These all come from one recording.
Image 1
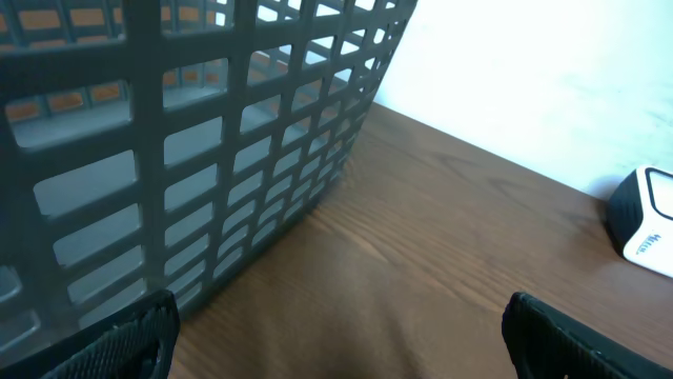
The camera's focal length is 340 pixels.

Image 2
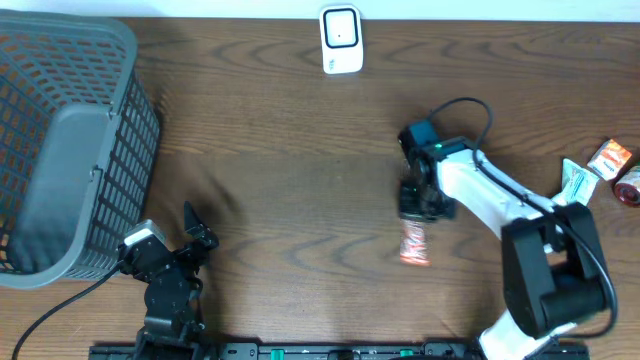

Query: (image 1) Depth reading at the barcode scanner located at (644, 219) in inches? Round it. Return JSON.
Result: {"value_in": 16}
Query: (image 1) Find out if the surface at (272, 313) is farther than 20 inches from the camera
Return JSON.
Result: {"value": false}
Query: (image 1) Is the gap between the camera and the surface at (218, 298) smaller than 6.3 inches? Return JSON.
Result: {"value": false}
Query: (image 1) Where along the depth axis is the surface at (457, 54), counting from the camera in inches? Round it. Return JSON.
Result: {"value_in": 20}
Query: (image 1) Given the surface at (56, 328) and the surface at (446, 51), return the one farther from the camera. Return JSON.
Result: {"value": "surface at (446, 51)"}
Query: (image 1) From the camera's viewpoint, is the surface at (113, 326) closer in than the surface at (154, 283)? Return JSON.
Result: {"value": true}
